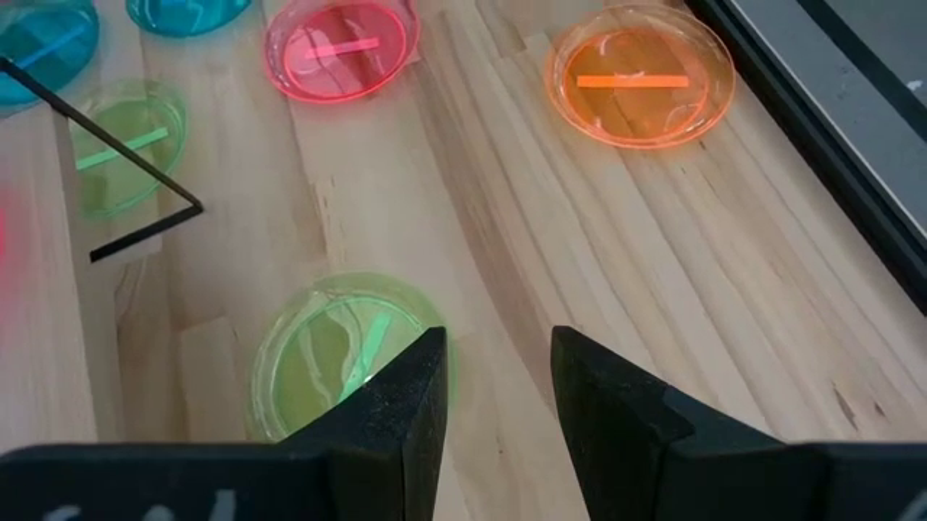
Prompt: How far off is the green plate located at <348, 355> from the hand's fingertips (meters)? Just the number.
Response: 0.270

